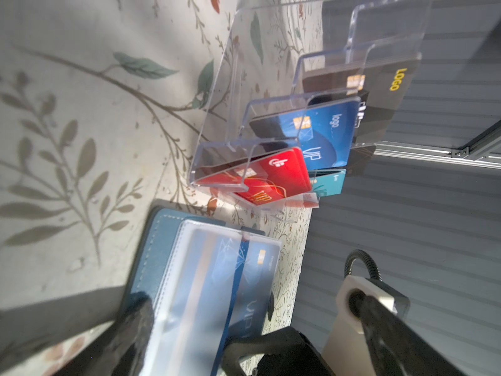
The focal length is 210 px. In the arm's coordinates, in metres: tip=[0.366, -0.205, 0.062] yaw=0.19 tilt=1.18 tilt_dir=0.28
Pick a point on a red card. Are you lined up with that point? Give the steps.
Red card: pixel (277, 178)
Spot straight below the gripper: (183, 283)
Gap right in the picture ≈ 0.056 m
Gap up in the picture ≈ 0.039 m
Picture right, in the arm's axes = (cos(yaw), sin(yaw)) = (cos(0.19), sin(0.19)) = (0.982, 0.189)
Picture up, in the arm's axes = (-sin(yaw), cos(yaw)) = (-0.189, 0.982)
Move = gap right × picture right + gap up × picture up = 0.056 × (0.982, 0.189) + 0.039 × (-0.189, 0.982) = (0.048, 0.049) m
New position = tip + move = (0.366, -0.205) + (0.048, 0.049) = (0.414, -0.156) m
Length of the move = √(0.048² + 0.049²) = 0.069 m
Lined up (within 0.02 m)? 0.069 ≥ 0.02, so no
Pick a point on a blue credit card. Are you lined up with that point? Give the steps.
Blue credit card: pixel (327, 122)
Spot straight below the gripper: (183, 283)
Gap right in the picture ≈ 0.059 m
Gap up in the picture ≈ 0.071 m
Picture right, in the arm's axes = (cos(yaw), sin(yaw)) = (cos(0.19), sin(0.19)) = (0.982, 0.189)
Picture up, in the arm's axes = (-sin(yaw), cos(yaw)) = (-0.189, 0.982)
Move = gap right × picture right + gap up × picture up = 0.059 × (0.982, 0.189) + 0.071 × (-0.189, 0.982) = (0.045, 0.081) m
New position = tip + move = (0.366, -0.205) + (0.045, 0.081) = (0.411, -0.124) m
Length of the move = √(0.045² + 0.081²) = 0.093 m
Lined up (within 0.02 m)? 0.093 ≥ 0.02, so no
